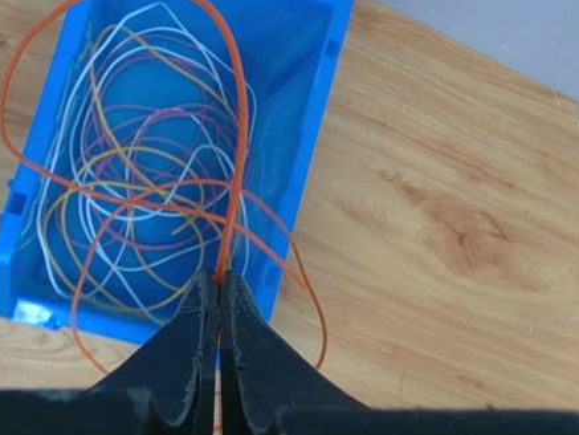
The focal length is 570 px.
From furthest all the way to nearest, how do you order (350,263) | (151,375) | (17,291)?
(350,263)
(17,291)
(151,375)

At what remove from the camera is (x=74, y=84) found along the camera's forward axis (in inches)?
12.54

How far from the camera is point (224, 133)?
16.56 inches

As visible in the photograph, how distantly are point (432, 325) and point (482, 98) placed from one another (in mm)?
194

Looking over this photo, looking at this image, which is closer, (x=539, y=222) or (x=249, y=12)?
(x=249, y=12)

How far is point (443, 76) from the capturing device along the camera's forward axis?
490 mm

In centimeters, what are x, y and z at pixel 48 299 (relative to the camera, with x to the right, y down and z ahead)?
(-14.9, 5.0, 33.8)

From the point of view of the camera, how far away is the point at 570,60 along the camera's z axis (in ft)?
1.55

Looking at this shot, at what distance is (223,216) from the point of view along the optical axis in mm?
376

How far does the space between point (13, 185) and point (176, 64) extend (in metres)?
0.18

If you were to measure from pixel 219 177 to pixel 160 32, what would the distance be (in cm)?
11.4

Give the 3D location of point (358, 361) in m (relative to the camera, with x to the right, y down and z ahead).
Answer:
(0.052, 0.112, 0.456)

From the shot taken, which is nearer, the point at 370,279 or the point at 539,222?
the point at 370,279

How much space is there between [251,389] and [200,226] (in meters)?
0.34

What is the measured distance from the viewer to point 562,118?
20.71 inches

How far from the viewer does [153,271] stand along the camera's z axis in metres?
0.40

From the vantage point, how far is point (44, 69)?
1.268 feet

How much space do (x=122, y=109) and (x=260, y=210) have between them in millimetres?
134

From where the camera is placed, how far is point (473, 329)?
49.0 centimetres

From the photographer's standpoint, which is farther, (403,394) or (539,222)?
(539,222)

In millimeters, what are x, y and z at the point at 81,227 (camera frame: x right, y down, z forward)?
(-145, 7, 385)

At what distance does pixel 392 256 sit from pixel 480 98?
0.510 feet

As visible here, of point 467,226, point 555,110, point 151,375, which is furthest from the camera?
point 555,110
